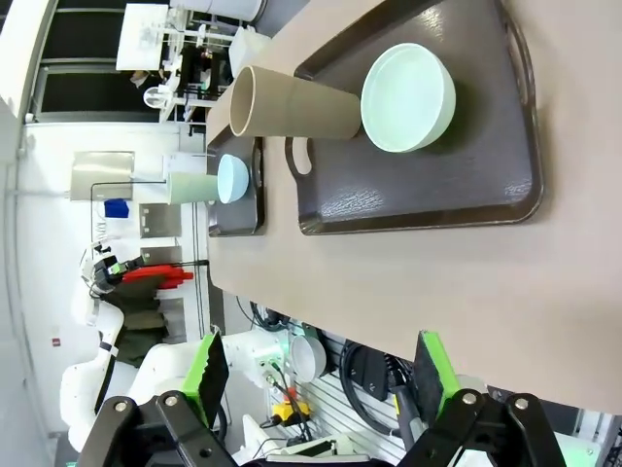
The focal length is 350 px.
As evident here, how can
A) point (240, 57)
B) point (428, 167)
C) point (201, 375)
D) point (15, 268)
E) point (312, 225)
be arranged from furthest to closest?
point (15, 268)
point (240, 57)
point (312, 225)
point (428, 167)
point (201, 375)

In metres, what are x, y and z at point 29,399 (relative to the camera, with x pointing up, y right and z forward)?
(-2.130, -3.789, 3.264)

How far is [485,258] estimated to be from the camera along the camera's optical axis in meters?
0.32

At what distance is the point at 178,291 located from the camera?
4.24m

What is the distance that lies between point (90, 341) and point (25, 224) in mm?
1703

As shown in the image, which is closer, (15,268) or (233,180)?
(233,180)

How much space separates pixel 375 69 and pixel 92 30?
488.7 cm

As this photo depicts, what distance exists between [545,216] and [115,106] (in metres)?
4.60

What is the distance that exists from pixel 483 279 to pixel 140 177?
14.145 ft

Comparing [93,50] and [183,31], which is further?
[93,50]

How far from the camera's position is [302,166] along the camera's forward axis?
0.60 meters

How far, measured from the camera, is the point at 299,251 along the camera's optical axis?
629 mm

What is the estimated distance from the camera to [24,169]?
3213mm

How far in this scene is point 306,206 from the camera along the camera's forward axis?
570mm

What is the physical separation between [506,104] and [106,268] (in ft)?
3.29

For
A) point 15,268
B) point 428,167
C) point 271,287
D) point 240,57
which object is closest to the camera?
point 428,167

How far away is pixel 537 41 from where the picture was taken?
9.41 inches

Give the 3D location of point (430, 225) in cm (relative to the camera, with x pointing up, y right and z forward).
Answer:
(1.6, 12.1, 35.0)

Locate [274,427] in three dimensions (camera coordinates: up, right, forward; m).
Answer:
(-0.619, -0.125, 1.053)

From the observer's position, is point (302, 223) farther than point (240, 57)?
No

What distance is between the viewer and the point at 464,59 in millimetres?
310

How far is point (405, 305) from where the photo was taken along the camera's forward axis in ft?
1.36

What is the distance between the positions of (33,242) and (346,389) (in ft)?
14.31
